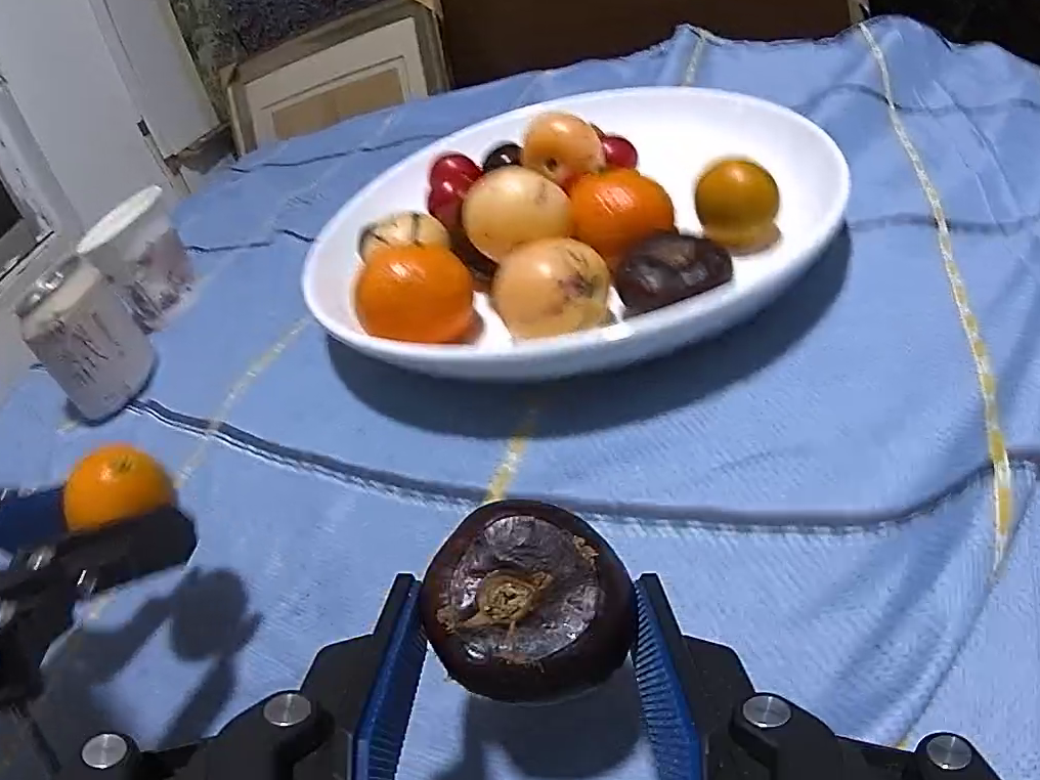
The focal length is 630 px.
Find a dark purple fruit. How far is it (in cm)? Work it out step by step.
Pixel: (527, 601)
Endpoints: (452, 532), (601, 681)
Apparent size = sqrt((601 - 452)^2 + (681 - 532)^2) = 211 px
Actual size ≈ 3.9 cm
Depth = focal length * actual size / apparent size = 630 * 3.9 / 211 = 11.6 cm
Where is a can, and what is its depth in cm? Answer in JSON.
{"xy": [78, 323], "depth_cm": 28.9}
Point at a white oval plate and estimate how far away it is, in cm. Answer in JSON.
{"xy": [681, 129], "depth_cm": 32.5}
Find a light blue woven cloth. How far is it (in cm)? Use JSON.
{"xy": [965, 605], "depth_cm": 11.7}
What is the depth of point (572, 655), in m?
0.103
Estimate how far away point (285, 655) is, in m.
0.180
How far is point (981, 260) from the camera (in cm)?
21.2
